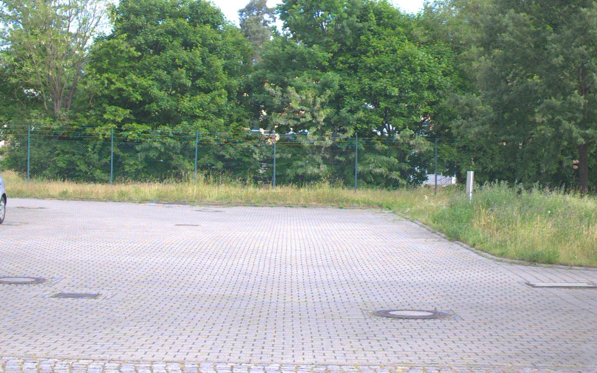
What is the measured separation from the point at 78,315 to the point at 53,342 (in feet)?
7.59

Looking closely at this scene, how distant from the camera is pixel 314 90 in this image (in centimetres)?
5683

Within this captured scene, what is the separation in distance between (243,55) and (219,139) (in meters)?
4.99

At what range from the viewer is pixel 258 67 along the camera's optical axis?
62.8 m

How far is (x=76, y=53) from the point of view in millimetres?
59750

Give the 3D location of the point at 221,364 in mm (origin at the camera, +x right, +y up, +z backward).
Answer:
(-565, -1304, -9194)

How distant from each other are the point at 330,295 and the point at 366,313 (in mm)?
1713

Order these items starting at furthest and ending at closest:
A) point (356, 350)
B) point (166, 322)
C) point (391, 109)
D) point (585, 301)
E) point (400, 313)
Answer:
point (391, 109) > point (585, 301) > point (400, 313) > point (166, 322) > point (356, 350)

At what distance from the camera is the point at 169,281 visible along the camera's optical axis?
54.2ft

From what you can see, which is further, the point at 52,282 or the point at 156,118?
the point at 156,118

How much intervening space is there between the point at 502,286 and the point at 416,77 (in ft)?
137

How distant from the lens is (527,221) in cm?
2222

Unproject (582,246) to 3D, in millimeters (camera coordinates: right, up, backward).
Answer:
(4379, -924, -19304)

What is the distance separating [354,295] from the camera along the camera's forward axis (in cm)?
1476

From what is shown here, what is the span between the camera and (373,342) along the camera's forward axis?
1082 centimetres

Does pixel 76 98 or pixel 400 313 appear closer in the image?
pixel 400 313

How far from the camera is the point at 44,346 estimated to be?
1000 centimetres

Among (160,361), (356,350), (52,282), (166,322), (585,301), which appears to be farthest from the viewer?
(52,282)

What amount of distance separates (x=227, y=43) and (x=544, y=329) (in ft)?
160

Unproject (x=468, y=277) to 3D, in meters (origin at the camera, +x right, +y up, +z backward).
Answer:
(2.37, -1.25, -17.36)

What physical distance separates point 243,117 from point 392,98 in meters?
7.39

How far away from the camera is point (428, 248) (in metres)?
22.2

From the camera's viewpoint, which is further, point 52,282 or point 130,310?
point 52,282
